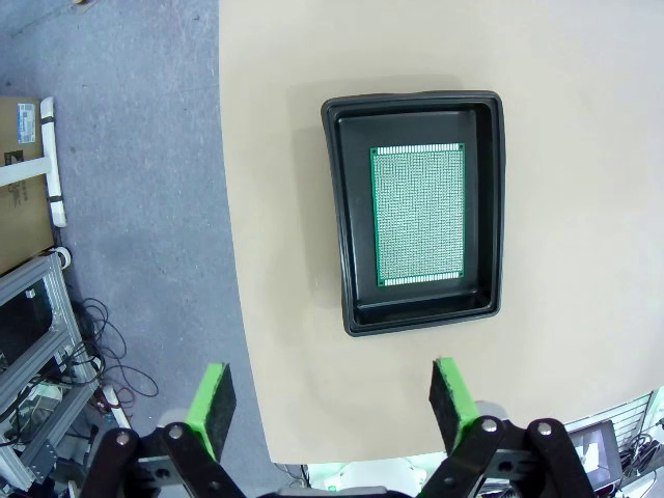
> Distance, the flat BCB @ column 418, row 214 to the point at column 199, row 58?
1. 1045 millimeters
2. 1521 millimeters
3. 718 millimeters
1
> What's the as-the-crow-flies distance from the point at column 446, row 185 to the point at column 60, row 323?
1. 1004 millimeters
2. 1420 millimeters
2
> Depth to the flat BCB @ column 418, row 214, please.
1. 463 millimeters
2. 702 millimeters
3. 202 millimeters
4. 306 millimeters
4
> Distance of the point at column 446, row 185 from the lens?
1. 298 millimeters
2. 138 millimeters
3. 64 millimeters
4. 30 millimeters
1
> Work out how far the point at column 372, row 198 is from the camera's viewpoint.
1. 601 millimeters
2. 425 millimeters
3. 300 millimeters
3
> Give an estimate of the distance between the point at column 202, row 221 and the point at column 372, row 198.
1. 616 millimeters
2. 1014 millimeters
3. 1669 millimeters
2
> Figure out whether the point at column 270, row 359 or the point at column 67, row 277 is nearer the camera.
1. the point at column 270, row 359
2. the point at column 67, row 277
1
> Quick check: how far is the point at column 270, row 359 from the point at column 67, row 277?
1. 2432 millimeters
2. 4367 millimeters
3. 1355 millimeters
3
